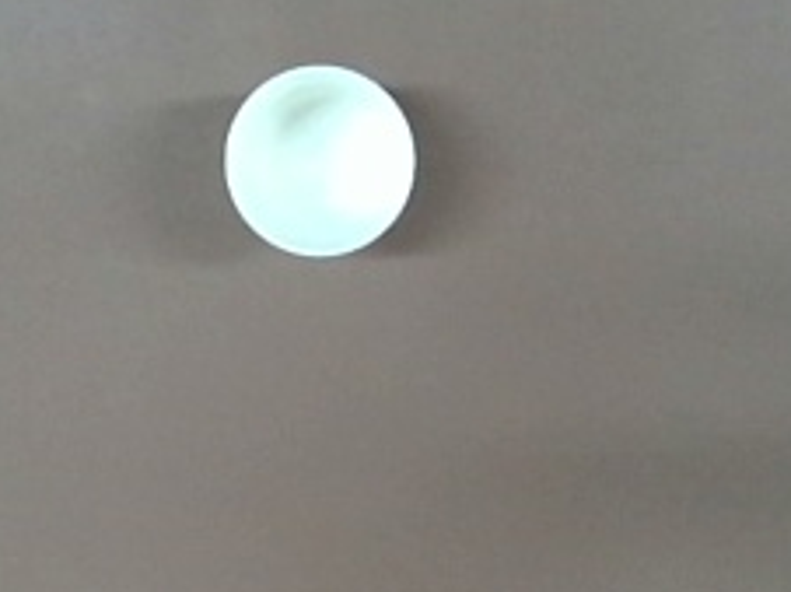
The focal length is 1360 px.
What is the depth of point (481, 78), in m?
0.623
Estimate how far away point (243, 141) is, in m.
0.557
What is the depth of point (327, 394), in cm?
65.2
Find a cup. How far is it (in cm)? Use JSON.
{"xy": [320, 148], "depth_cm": 56.4}
